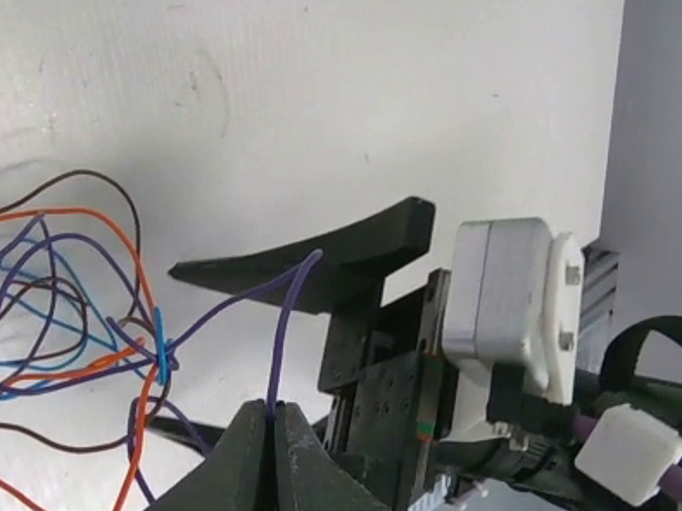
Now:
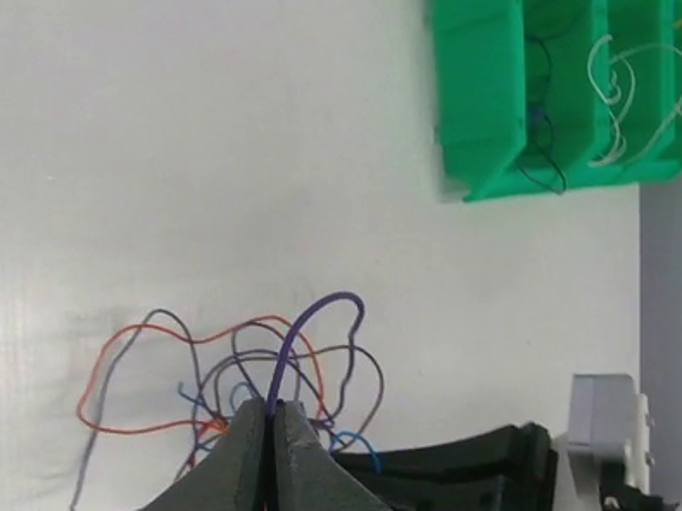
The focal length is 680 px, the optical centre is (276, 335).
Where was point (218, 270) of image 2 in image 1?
[69, 58]
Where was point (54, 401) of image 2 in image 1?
out of view
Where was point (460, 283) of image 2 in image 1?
[416, 28]
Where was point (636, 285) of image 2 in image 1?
[620, 1]
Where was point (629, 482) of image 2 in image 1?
moved
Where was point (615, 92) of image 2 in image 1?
out of view
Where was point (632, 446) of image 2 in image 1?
moved
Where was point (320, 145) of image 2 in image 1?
out of view
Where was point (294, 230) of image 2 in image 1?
out of view
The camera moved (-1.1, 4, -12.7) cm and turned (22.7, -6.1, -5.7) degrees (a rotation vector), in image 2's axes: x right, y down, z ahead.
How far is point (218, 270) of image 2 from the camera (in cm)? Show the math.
Match in image 1: (69, 58)
Lens distortion: small
Corrected for the turn = (69, 58) rotated by (-22.7, 6.1, 5.7) degrees = (172, 331)
Parallax in y = 331 - 270 = 61 px
Pixels from centre = 331 - 335 = -4 px
Depth = (focal length * move down - pixels from centre * move ahead) / parallax = (680 * 4 - (-4) * (-12.7)) / 61 = (2720 - 50.8) / 61 = 2669.2 / 61 = 43.8 cm
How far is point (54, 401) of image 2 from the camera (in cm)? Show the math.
Match in image 1: out of view, so can't triangulate
Estimated depth ~ 38.1 cm
